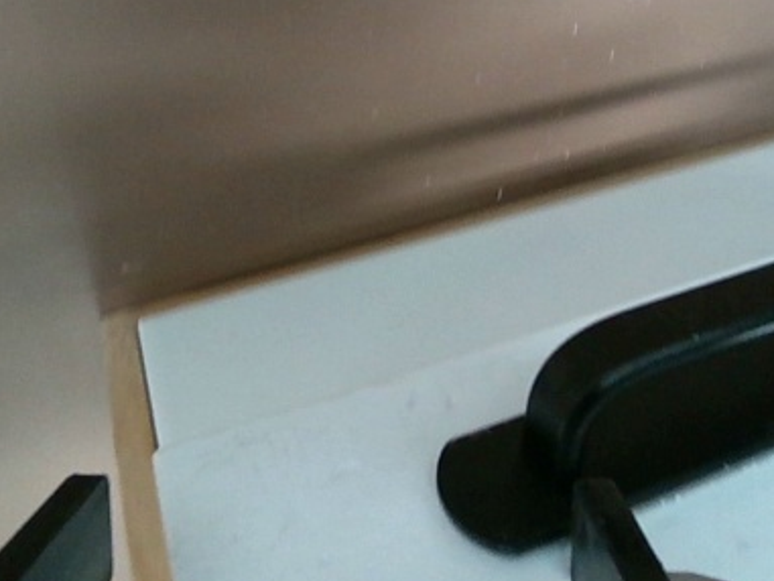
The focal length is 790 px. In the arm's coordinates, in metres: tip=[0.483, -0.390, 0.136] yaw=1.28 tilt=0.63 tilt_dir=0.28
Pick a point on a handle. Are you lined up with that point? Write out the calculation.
Handle: at (754, 352)
Spot straight below the gripper: (210, 162)
Gap right in the image ≈ 0.112 m
Gap up in the image ≈ -0.005 m
Image right, in the arm's axes = (cos(yaw), sin(yaw)) = (cos(1.28), sin(1.28)) = (0.287, 0.958)
Image up, in the arm's axes = (-sin(yaw), cos(yaw)) = (-0.958, 0.287)
Move = gap right * image right + gap up * image up = 0.112 * (0.287, 0.958) + (-0.005) * (-0.958, 0.287) = (0.037, 0.106) m
Target = tip + move = (0.483, -0.390) + (0.037, 0.106) = (0.520, -0.284) m
Length of the move = sqrt(0.037^2 + 0.106^2) = 0.112 m
Lined up (within 0.02 m)? 0.112 >= 0.02, so no
